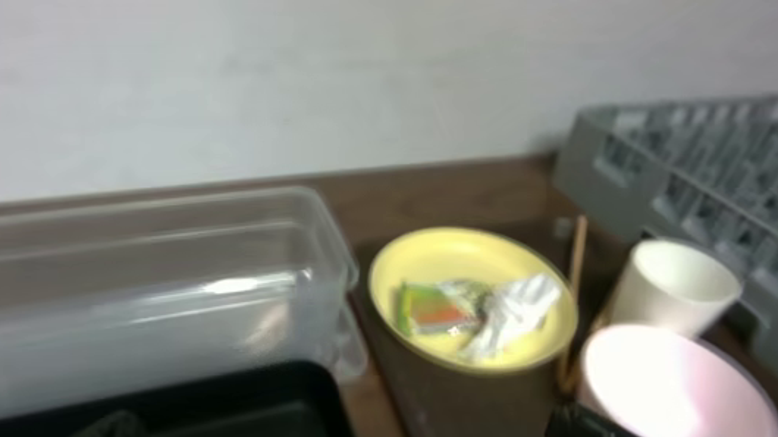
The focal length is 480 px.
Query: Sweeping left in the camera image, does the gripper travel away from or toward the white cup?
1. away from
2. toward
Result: 1
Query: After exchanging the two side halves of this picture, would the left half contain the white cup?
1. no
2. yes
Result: 2
